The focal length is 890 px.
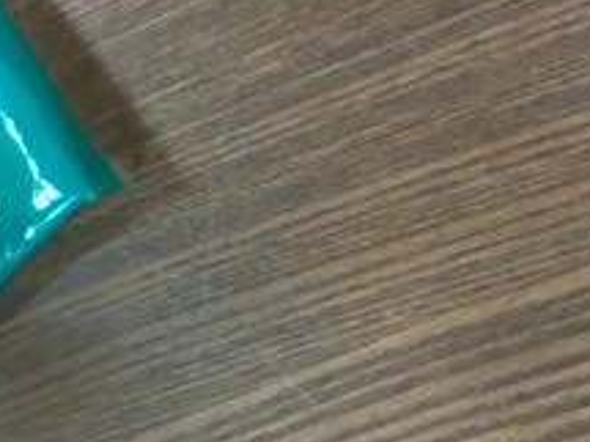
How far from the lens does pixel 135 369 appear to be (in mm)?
191

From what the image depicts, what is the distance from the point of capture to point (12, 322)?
0.649ft

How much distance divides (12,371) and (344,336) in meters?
0.08

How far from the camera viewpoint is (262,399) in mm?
185

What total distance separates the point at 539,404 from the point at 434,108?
0.201 ft

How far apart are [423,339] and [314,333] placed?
0.02 m

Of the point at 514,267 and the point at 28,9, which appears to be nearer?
the point at 514,267

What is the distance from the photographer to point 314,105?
0.592 feet

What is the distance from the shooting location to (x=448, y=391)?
176mm

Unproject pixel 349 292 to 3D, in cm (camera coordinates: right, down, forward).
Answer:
(1.1, 1.5, 18.0)

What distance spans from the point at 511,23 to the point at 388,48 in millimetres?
24

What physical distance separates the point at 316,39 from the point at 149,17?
0.04 m

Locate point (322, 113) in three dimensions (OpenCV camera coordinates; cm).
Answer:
(0.5, -2.1, 18.0)

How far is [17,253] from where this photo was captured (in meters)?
0.18

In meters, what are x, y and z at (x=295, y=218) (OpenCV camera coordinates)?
(0.000, 0.000, 0.182)

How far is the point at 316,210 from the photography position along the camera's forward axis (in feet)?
0.59

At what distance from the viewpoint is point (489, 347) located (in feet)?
0.57

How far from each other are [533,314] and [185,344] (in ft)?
0.24

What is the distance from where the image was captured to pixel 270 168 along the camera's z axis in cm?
18.3
